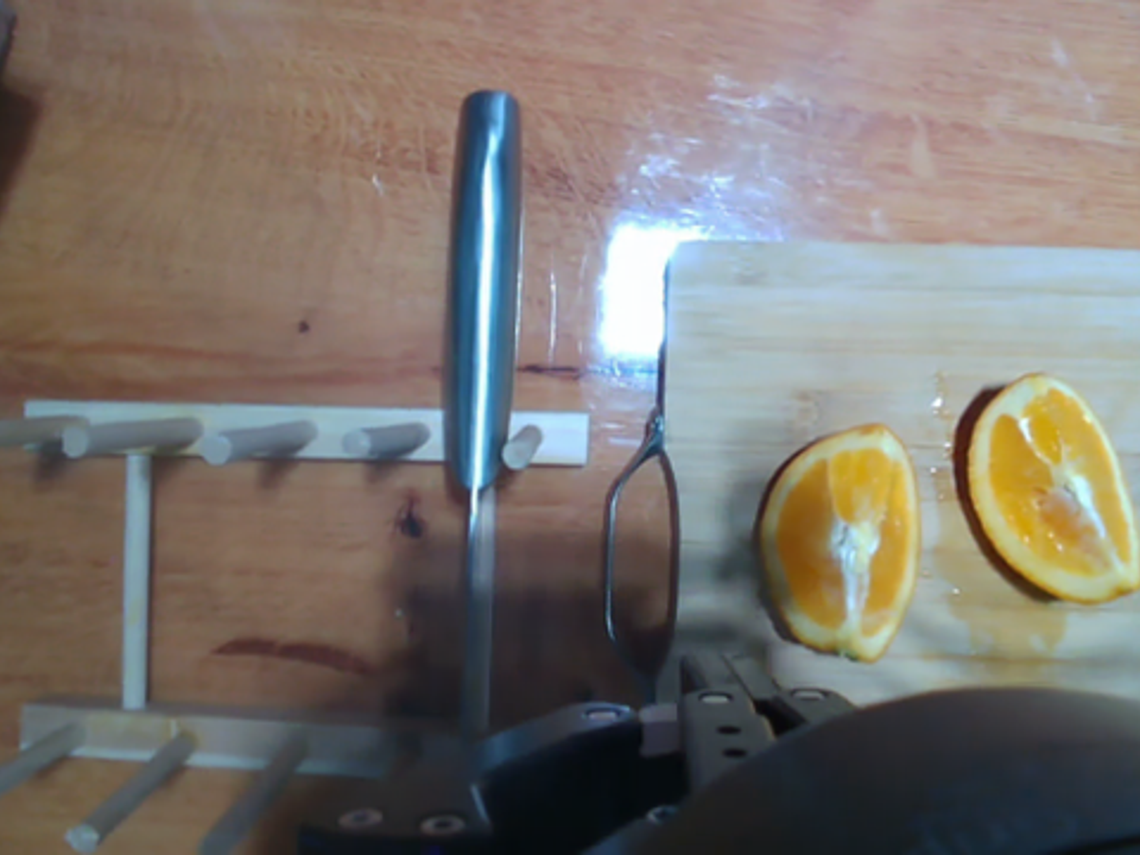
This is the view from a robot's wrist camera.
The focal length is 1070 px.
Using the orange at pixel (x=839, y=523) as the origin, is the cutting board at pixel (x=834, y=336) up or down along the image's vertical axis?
up
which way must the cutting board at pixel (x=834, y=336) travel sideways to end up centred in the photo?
left
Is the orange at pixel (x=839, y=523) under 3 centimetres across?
no
